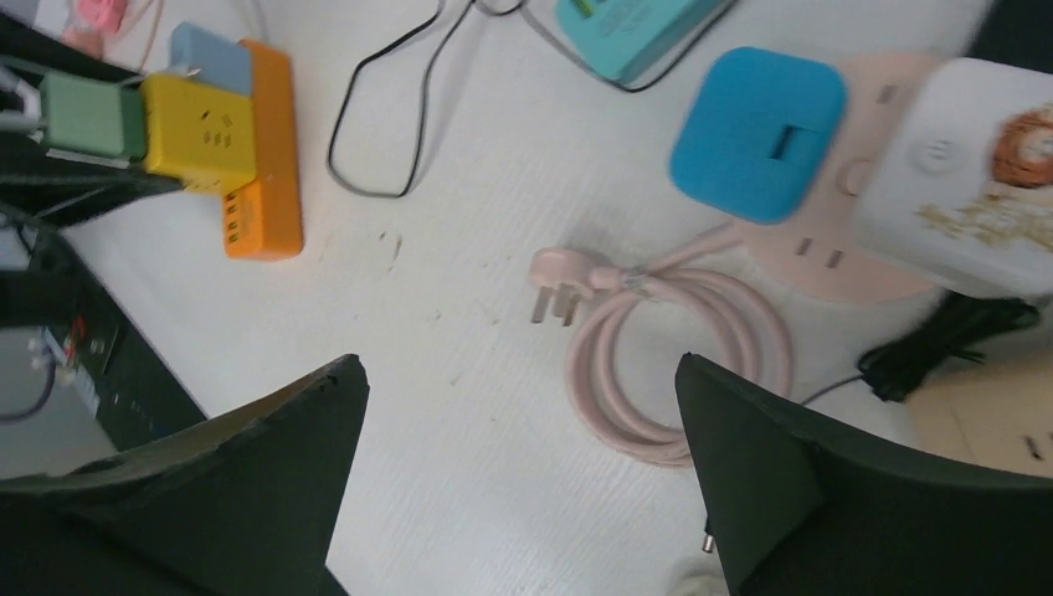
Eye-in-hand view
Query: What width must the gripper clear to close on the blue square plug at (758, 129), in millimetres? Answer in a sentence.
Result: The blue square plug at (758, 129) measures 56 mm across.
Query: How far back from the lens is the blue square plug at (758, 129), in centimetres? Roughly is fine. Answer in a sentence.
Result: The camera sees the blue square plug at (758, 129) at a depth of 22 cm.
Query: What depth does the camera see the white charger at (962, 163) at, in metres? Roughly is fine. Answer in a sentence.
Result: The camera is separated from the white charger at (962, 163) by 0.15 m.
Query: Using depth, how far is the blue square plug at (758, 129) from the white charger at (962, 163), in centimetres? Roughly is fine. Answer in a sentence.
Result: The distance of the blue square plug at (758, 129) from the white charger at (962, 163) is about 8 cm.
